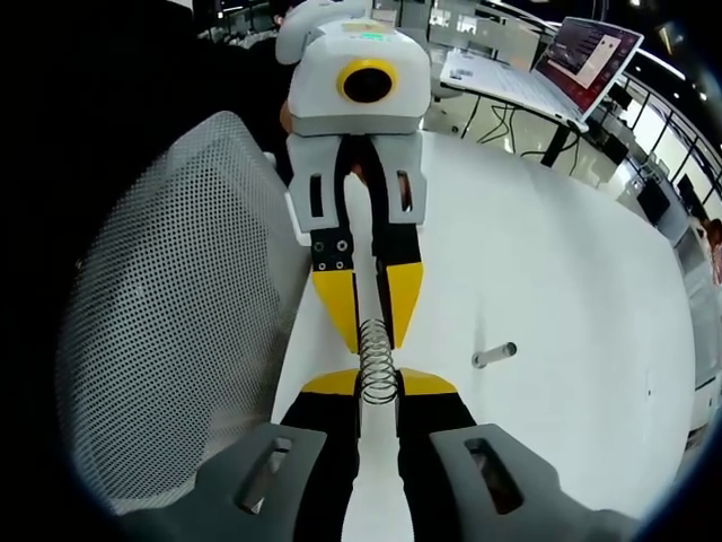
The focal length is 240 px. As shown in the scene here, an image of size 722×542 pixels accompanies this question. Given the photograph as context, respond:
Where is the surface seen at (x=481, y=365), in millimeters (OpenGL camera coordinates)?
(103, -91, -192)

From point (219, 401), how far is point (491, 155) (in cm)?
54.8

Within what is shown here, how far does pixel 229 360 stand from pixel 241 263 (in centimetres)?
8.7

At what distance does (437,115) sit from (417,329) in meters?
2.443

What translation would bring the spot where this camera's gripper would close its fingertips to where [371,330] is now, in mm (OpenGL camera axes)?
(-3, 27, -5)

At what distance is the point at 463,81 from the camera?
258 mm

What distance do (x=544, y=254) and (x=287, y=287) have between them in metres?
0.335

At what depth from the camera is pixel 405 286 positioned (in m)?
0.128

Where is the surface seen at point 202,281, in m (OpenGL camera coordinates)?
(-0.128, -0.011, -0.150)

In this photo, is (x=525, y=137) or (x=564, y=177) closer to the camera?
(x=564, y=177)

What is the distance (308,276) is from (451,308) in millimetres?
160

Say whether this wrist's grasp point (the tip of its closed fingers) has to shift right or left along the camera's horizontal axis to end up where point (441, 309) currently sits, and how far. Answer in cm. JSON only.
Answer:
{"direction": "right", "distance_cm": 6.8}

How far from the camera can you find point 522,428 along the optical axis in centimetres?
16.2

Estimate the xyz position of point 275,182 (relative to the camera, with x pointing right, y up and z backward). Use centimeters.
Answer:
(-9.1, 8.1, -20.8)

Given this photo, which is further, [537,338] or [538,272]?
[538,272]

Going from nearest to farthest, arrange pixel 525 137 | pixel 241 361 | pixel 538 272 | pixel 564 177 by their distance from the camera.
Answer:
pixel 241 361 → pixel 538 272 → pixel 564 177 → pixel 525 137

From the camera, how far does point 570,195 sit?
13.76 inches

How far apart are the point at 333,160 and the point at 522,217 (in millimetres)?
312

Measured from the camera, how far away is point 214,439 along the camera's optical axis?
13.6 centimetres

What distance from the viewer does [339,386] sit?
0.296 feet

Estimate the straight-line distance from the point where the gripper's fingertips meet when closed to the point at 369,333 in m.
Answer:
0.026

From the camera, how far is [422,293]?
239 mm

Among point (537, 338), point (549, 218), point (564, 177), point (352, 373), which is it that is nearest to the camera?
point (352, 373)

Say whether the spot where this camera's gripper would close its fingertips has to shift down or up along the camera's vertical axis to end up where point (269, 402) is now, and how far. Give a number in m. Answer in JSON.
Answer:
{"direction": "down", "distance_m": 0.087}

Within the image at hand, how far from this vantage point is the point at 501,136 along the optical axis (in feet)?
6.288

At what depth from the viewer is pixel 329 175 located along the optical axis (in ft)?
0.394

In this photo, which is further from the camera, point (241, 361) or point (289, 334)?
point (289, 334)
